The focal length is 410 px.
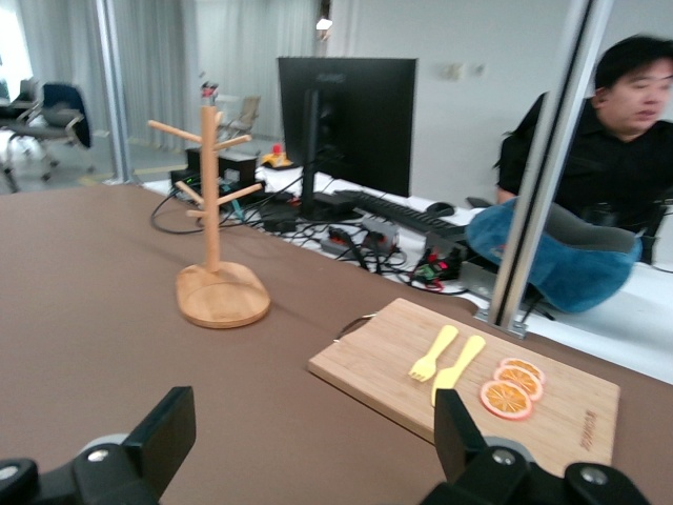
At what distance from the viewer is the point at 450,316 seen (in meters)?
0.667

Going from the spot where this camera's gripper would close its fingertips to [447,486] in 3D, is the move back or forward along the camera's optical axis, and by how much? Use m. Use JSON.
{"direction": "back", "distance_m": 0.077}

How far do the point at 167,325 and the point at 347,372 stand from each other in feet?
0.890

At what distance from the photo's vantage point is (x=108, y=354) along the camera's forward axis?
20.13 inches

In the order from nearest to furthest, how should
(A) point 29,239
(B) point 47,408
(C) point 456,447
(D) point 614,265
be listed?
(C) point 456,447, (B) point 47,408, (D) point 614,265, (A) point 29,239

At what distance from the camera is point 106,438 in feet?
1.295

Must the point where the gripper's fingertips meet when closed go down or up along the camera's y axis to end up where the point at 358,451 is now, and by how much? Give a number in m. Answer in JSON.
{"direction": "down", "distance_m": 0.134}

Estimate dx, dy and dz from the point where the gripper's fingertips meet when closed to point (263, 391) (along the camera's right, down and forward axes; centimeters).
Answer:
(-7.9, 9.6, 31.2)

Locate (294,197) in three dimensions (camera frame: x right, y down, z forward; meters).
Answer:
(-0.130, -0.173, 1.186)

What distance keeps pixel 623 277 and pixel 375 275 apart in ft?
1.393

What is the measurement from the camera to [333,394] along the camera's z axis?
48.4cm

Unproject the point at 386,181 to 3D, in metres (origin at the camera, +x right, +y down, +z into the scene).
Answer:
(0.121, -0.195, 1.054)

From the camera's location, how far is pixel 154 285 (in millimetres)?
684

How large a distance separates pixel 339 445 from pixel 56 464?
0.260 m

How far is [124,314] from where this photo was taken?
1.960ft

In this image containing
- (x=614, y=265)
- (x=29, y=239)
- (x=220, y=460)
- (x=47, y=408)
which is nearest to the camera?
(x=220, y=460)

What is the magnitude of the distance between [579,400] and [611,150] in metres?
1.154

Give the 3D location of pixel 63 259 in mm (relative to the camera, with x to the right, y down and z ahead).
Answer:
(-507, 4, 742)

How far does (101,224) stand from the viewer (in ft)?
3.008

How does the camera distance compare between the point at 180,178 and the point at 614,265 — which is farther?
the point at 180,178

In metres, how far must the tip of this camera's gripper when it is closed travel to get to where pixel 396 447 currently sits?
0.297

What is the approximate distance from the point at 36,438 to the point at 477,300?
0.682m

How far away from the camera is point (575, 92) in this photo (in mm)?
514

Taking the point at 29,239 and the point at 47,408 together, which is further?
the point at 29,239

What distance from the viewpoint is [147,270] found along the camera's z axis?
2.397ft

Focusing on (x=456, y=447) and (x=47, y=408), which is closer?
(x=456, y=447)

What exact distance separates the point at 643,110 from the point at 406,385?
49.99 inches
